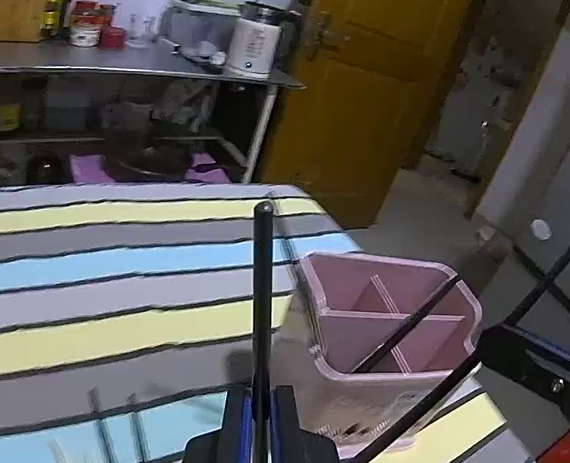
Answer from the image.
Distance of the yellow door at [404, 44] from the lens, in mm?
Roughly 1692 mm.

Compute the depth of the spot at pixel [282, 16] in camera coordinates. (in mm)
1268 mm or so.

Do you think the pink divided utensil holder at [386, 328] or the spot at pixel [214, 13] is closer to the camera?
The pink divided utensil holder at [386, 328] sits closer.

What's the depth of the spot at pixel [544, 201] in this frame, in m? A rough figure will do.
Looks like 1.04 m.

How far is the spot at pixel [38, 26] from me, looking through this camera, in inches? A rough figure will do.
It's 46 in away.

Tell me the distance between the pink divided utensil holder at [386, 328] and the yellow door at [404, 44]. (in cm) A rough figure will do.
Just about 168 cm.

